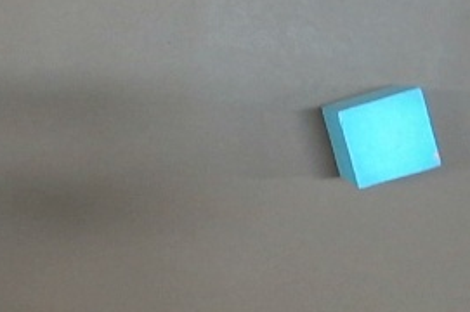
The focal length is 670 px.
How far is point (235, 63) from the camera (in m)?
0.537
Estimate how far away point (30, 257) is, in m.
0.553
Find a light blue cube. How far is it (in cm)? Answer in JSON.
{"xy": [382, 137], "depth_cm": 48.0}
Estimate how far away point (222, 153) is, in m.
0.541
